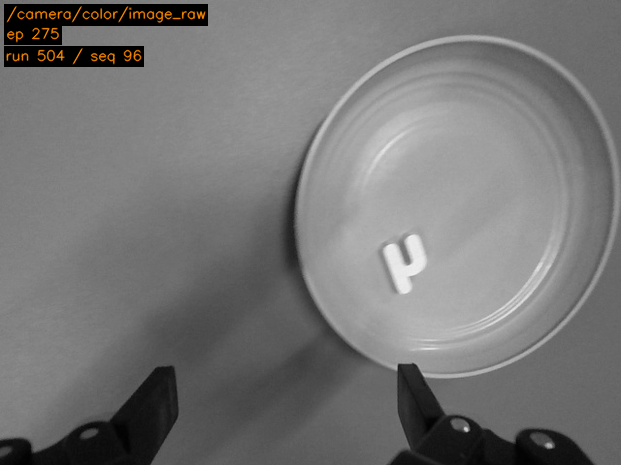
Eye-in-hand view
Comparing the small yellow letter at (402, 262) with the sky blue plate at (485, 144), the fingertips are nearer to the small yellow letter.
